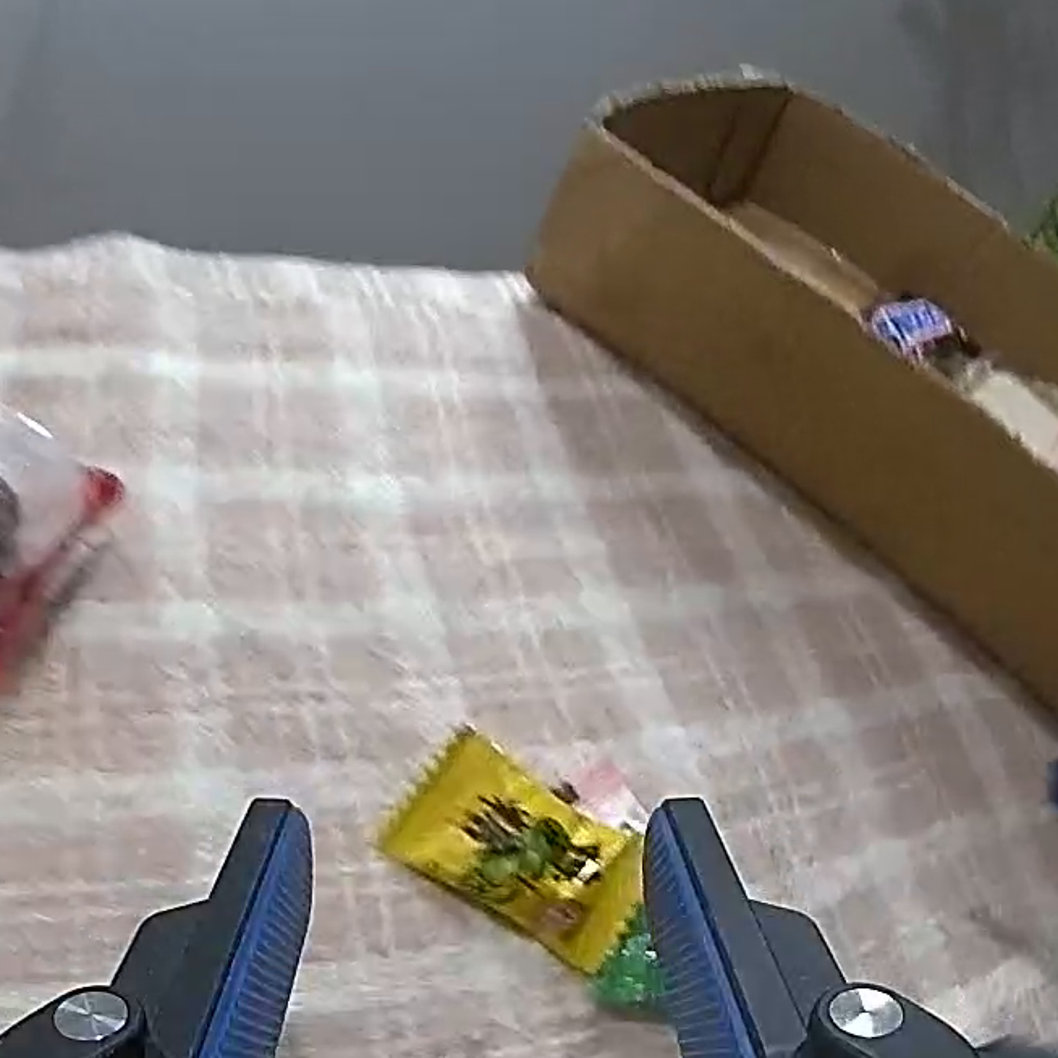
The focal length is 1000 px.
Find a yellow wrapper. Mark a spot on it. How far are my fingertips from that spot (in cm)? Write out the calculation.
Where the fingertips would meet: pixel (476, 828), depth ~ 13.1 cm
Yellow wrapper: pixel (482, 825), depth ~ 17.3 cm
Ahead = object depth - fingertip depth = 17.3 - 13.1 = 4.2 cm
Right of the fingertips ~ 0.1 cm
Down from the fingertips ~ 1.1 cm
Distance = sqrt(ahead**2 + right**2 + down**2) = sqrt(4.2**2 + 0.1**2 + 1.1**2) = 4.3 cm
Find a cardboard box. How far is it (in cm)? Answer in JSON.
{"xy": [725, 227], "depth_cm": 24.2}
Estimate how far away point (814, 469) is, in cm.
26.9
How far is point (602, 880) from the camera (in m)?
0.170
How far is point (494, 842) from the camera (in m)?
0.172
